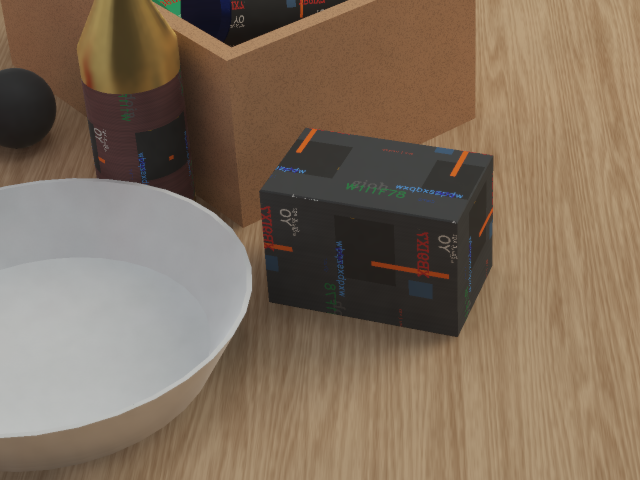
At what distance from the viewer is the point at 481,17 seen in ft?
4.051

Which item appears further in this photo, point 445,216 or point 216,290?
point 216,290

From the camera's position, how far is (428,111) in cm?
107.6

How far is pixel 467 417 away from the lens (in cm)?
85.2

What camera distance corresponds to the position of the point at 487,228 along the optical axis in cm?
93.5

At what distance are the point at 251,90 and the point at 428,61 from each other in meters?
0.146

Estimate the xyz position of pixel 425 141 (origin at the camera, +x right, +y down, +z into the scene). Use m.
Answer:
(0.072, -0.067, 1.087)

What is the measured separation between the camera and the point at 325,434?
33.36 inches

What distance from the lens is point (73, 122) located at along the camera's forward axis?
1135mm

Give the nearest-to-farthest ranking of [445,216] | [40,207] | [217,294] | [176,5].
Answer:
[445,216] < [217,294] < [40,207] < [176,5]

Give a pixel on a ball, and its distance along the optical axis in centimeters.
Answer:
(24, 108), 107.4 centimeters

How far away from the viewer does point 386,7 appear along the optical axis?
1009 mm

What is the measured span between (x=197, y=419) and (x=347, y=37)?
275mm

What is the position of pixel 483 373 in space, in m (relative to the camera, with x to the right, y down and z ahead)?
(0.090, 0.074, 0.882)

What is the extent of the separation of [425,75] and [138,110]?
0.690 feet

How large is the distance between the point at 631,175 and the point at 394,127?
0.520 feet

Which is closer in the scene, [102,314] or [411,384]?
[411,384]

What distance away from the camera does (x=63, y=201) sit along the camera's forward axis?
38.82 inches
